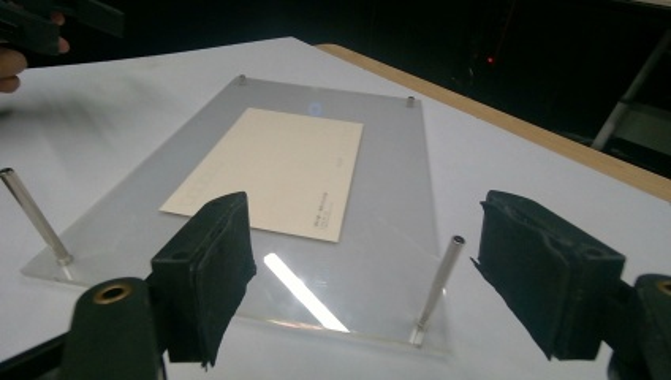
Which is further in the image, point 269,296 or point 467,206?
point 467,206

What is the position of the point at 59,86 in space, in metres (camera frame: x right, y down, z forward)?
(-0.321, -0.121, 0.398)

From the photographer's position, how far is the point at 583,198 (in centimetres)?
30.8

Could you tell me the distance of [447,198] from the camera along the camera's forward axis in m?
0.290

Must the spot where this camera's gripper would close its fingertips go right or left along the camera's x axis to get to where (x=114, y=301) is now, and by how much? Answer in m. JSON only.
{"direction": "left", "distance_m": 0.046}

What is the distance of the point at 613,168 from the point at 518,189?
17.9cm

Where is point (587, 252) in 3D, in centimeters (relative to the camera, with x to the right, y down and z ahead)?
(4.8, 1.2, 6.5)

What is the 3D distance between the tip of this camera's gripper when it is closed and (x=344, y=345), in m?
0.102

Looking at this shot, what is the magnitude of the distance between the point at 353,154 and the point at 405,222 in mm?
98

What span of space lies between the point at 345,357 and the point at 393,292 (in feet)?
0.167

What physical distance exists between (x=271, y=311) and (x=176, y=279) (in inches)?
5.50

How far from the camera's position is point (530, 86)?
65.94 inches

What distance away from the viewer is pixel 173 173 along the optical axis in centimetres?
28.5

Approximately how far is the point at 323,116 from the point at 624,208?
0.300 m

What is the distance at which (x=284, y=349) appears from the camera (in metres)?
0.177

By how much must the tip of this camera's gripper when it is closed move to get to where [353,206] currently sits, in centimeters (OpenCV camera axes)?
(0.6, 0.7, 15.7)

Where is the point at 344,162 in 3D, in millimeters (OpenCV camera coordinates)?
(9, -25, 318)

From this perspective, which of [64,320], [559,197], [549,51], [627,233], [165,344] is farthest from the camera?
[549,51]

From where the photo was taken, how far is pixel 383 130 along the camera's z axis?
1.228 feet

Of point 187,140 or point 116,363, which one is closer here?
point 116,363

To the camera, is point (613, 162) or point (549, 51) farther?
point (549, 51)

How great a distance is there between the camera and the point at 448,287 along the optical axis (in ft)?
0.712

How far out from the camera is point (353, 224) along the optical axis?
0.834 feet

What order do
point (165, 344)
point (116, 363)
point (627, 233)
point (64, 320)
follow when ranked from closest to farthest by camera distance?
point (116, 363)
point (165, 344)
point (64, 320)
point (627, 233)

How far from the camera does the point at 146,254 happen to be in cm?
21.7

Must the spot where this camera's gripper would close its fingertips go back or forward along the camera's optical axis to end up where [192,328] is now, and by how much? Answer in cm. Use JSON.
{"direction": "back", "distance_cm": 4.6}

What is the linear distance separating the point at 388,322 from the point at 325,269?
50 millimetres
